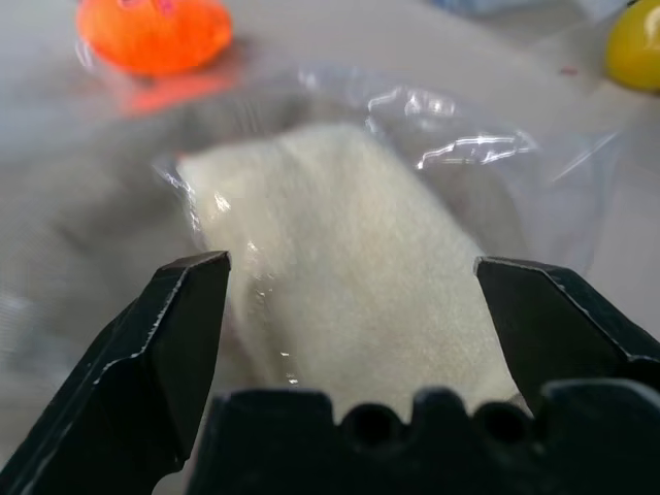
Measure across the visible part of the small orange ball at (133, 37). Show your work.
Real span ≈ 9.2 cm
Edge pixels: (81, 37), (231, 37)
Span in the image = 231 - 81 = 150 px
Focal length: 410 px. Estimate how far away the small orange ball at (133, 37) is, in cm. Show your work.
Depth = focal length · real span / span in the image = 410 · 9.2 / 150 = 25.1 cm
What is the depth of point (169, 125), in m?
0.18
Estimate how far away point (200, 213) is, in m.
0.14
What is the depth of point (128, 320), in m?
0.06
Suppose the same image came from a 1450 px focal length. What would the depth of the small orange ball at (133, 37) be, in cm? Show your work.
Depth = focal length · real span / span in the image = 1450 · 9.2 / 150 = 88.9 cm
